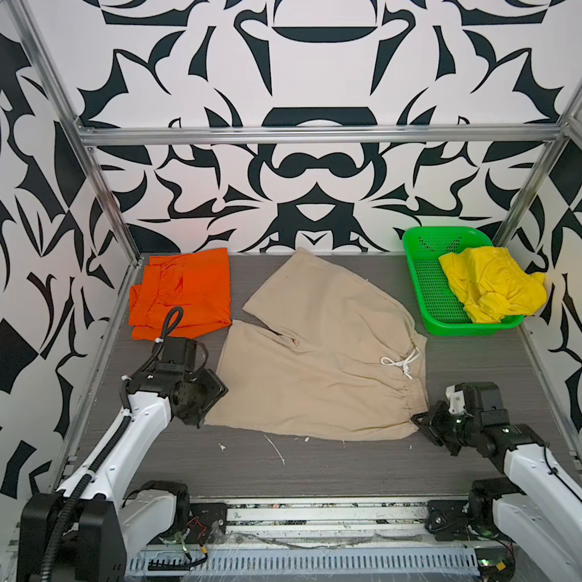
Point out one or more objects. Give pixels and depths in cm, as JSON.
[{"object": "yellow shorts", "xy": [492, 286], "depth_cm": 100.5}]
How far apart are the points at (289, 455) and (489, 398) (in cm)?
43.5
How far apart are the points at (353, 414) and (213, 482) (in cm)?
35.0
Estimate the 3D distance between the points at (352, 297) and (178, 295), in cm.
51.2
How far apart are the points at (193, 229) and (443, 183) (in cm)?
77.1
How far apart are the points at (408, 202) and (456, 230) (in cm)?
18.6
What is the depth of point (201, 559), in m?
0.706
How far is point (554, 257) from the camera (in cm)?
100.3
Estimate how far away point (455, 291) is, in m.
1.123
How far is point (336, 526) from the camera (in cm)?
75.9
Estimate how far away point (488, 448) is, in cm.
62.3
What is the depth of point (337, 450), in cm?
84.9
